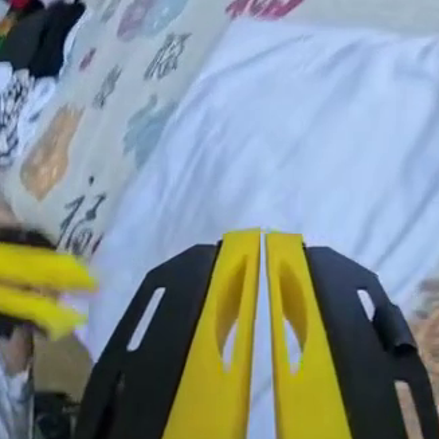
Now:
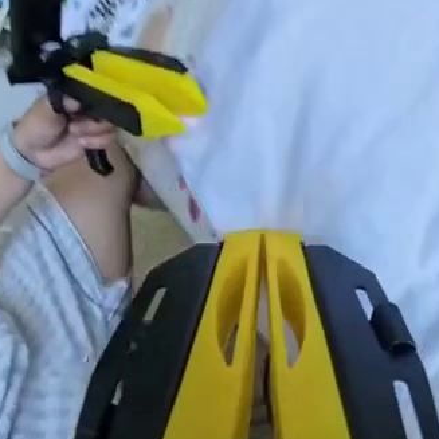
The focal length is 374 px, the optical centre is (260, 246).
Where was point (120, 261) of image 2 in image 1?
[21, 352]
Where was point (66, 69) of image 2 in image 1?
moved
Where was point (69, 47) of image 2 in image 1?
moved
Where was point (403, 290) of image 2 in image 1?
hidden
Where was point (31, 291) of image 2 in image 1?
out of view
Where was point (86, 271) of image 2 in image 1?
out of view
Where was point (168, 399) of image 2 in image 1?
on the gripper
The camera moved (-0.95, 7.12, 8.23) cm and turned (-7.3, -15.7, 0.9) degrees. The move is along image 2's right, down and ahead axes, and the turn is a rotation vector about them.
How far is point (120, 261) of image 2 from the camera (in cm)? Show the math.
Same point in image 1: (21, 352)
Lens distortion: too large to triangulate
Estimated depth ≈ 49.9 cm
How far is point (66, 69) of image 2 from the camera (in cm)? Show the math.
Same point in image 1: it moved, so can't triangulate
Estimated depth ≈ 24.0 cm
